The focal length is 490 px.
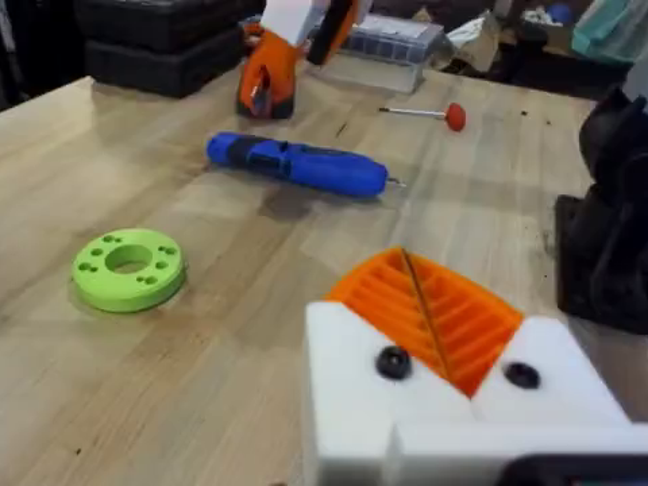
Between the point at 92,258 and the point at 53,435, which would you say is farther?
the point at 92,258

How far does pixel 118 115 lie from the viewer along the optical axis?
657 mm

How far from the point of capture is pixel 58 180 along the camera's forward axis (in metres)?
0.512

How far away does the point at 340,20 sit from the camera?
397mm

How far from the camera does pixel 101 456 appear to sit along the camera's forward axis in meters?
0.281

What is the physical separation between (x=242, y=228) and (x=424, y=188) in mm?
227

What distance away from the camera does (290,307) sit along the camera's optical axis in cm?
40.0

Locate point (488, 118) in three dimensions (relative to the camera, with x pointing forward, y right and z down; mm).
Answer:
(777, 249, -191)

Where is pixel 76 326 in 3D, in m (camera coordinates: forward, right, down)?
(0.356, -0.187, 0.063)

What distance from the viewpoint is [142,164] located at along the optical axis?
557 millimetres

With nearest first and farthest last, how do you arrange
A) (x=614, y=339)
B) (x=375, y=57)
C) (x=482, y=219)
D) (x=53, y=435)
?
1. (x=53, y=435)
2. (x=614, y=339)
3. (x=482, y=219)
4. (x=375, y=57)

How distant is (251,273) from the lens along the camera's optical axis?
0.428 m

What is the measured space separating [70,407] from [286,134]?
1.485 ft

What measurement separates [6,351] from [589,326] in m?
0.453

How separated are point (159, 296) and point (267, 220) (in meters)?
0.152

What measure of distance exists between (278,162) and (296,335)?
22.6cm

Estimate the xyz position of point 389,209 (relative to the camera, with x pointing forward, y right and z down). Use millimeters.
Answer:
(536, 70, -36)

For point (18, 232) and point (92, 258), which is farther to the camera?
point (18, 232)

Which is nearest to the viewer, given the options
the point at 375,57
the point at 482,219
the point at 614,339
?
the point at 614,339

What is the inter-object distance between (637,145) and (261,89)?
16.88 inches

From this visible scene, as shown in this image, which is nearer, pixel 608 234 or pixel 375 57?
pixel 608 234

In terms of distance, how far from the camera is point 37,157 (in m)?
0.546

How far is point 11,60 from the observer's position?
2489 millimetres
